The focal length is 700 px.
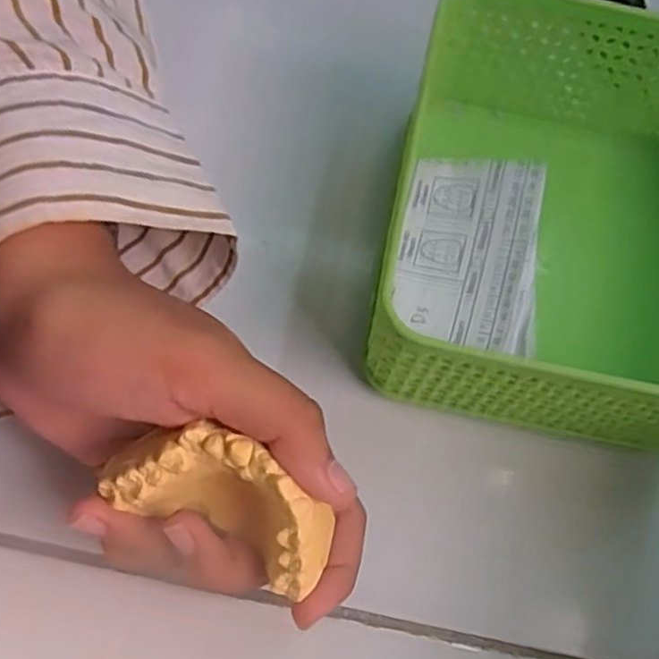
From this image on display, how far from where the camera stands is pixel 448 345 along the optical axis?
206 millimetres

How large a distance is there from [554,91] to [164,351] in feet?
0.634

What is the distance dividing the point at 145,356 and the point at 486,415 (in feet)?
0.439

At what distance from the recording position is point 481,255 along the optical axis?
266 mm

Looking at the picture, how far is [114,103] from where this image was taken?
0.766 feet

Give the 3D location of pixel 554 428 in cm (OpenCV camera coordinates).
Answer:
(8.3, 3.8, 25.5)

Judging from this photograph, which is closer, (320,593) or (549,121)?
(320,593)

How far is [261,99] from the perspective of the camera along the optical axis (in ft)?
1.815

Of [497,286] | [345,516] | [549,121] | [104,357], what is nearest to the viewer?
[104,357]

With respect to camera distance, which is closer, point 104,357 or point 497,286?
point 104,357

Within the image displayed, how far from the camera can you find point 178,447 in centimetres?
18.4

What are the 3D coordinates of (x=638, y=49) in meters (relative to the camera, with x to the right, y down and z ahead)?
(0.107, -0.092, 0.264)

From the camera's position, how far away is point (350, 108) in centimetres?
52.8

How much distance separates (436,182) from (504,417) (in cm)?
9.3

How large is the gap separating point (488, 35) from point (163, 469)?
191mm

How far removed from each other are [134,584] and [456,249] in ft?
0.556

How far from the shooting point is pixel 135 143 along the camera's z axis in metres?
0.229

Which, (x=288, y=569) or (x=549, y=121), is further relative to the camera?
(x=549, y=121)

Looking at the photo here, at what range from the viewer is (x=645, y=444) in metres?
0.251

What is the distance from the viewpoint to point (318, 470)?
0.179m

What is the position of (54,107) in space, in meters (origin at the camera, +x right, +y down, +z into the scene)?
(-0.079, -0.060, 0.216)

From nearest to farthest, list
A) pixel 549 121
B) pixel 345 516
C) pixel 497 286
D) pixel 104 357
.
pixel 104 357 < pixel 345 516 < pixel 497 286 < pixel 549 121
